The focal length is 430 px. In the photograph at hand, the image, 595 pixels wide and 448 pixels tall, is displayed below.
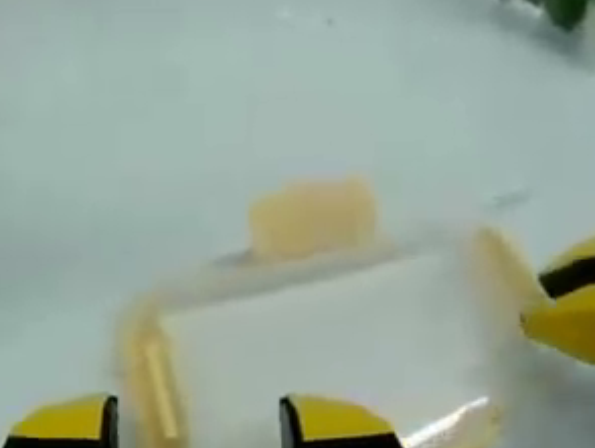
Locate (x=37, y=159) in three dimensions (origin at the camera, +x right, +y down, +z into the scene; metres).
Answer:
(-0.165, -0.041, 0.237)

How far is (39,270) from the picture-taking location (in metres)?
0.179

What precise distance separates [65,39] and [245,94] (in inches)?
9.29

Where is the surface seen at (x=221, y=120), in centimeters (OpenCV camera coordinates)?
(-5.3, -7.3, 29.6)

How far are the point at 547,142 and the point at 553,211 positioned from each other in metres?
0.115

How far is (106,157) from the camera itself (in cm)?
24.9

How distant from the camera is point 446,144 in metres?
0.317

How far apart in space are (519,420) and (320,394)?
0.316 ft

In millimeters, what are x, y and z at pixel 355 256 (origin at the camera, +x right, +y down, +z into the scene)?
(30, 17, 220)

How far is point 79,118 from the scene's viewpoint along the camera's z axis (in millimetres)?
277

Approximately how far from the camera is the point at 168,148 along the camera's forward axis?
0.863 ft

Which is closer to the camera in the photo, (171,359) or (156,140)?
(171,359)

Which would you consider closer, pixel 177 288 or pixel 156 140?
pixel 177 288

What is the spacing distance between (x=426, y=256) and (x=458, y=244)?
0.027 metres

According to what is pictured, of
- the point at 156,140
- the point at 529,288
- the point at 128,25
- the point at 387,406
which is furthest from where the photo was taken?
the point at 128,25

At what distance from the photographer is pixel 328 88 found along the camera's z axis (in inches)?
13.98

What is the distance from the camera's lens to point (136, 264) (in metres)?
0.193

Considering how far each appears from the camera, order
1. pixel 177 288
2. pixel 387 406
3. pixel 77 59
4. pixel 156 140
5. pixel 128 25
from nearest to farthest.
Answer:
pixel 387 406 < pixel 177 288 < pixel 156 140 < pixel 77 59 < pixel 128 25

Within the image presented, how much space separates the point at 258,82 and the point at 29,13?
381 mm

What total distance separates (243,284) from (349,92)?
0.224 metres

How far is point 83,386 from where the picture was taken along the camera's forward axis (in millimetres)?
145

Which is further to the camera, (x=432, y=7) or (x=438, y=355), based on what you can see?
(x=432, y=7)

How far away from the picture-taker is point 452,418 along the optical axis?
0.531 ft
